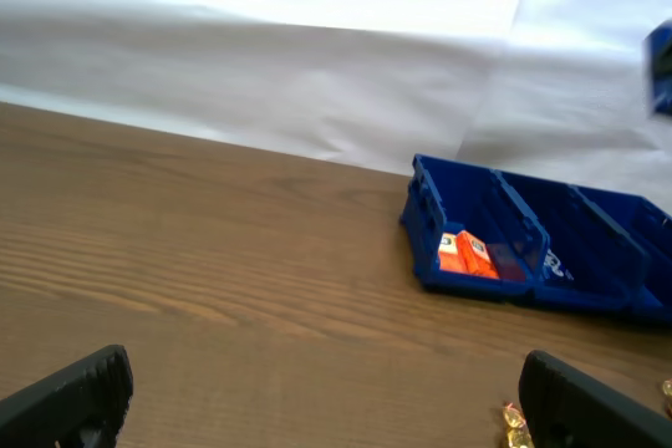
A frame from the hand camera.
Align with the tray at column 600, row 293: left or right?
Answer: Right.
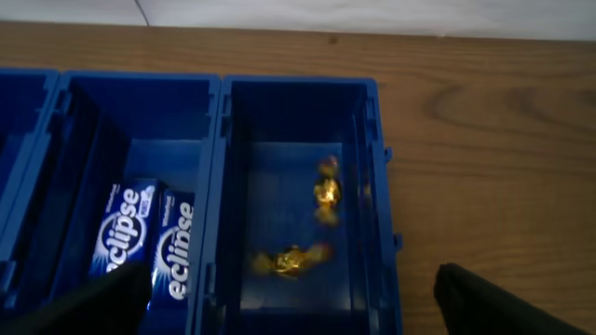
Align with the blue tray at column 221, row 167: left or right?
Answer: Left.
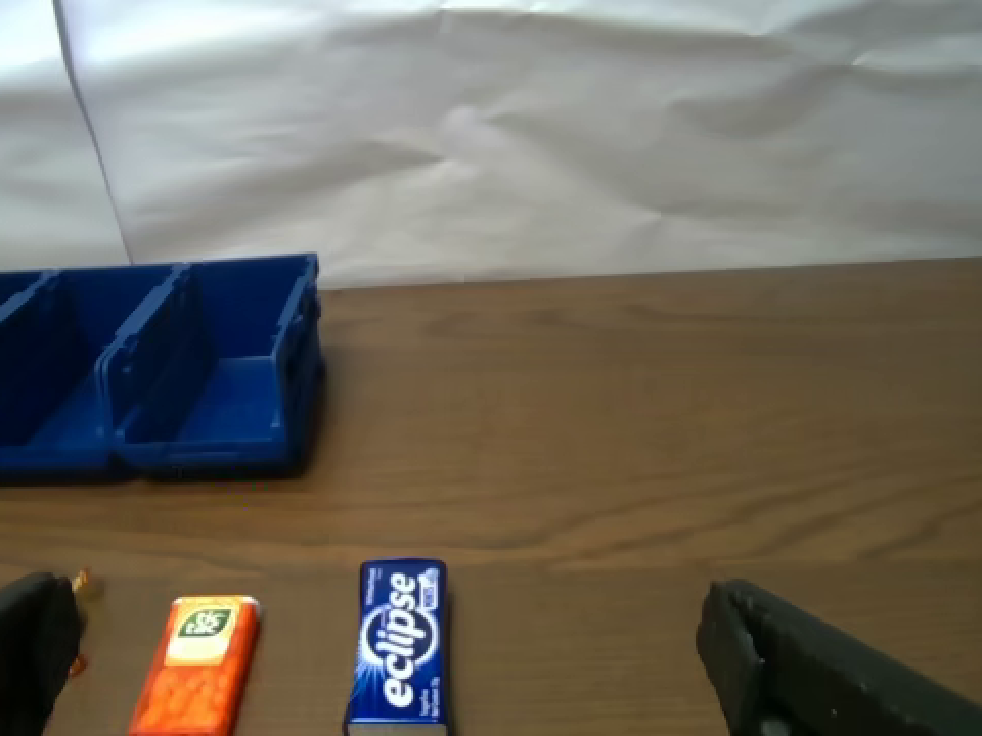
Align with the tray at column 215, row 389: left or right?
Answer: Left.
